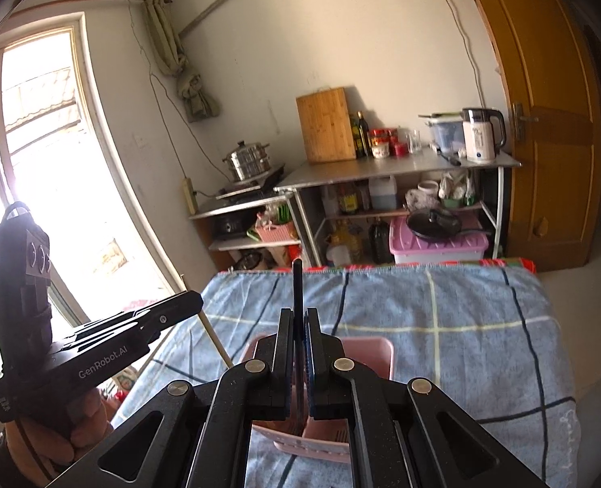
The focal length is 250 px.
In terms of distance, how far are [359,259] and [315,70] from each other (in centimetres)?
125.5

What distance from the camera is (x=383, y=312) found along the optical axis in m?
0.401

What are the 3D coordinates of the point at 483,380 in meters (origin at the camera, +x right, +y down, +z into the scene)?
(0.245, 0.178, 0.225)

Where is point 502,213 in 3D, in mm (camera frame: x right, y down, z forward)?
(957, -155, 882)

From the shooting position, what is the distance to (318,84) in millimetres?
1276

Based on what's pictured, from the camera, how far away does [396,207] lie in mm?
1379

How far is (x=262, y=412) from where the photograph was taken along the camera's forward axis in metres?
0.064

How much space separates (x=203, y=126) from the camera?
1.565 meters

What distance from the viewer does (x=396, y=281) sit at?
1.465 feet

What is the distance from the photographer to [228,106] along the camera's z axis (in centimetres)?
149.6

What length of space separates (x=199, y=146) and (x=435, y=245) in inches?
62.46

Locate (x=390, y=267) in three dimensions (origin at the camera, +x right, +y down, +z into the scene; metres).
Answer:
(0.185, 0.048, 0.486)

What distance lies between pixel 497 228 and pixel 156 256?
189.9cm

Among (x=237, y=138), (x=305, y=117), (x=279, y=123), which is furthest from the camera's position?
(x=237, y=138)

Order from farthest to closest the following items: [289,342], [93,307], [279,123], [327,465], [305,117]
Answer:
[93,307] > [279,123] > [305,117] > [327,465] > [289,342]

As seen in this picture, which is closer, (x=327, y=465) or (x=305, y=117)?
(x=327, y=465)

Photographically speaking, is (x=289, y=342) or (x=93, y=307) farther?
(x=93, y=307)

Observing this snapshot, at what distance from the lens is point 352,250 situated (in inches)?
62.18

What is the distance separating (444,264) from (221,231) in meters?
1.453

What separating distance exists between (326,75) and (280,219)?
0.919 m

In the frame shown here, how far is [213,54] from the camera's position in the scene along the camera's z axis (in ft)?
4.235

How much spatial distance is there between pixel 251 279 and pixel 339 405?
1.817ft

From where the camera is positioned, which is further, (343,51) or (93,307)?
(93,307)
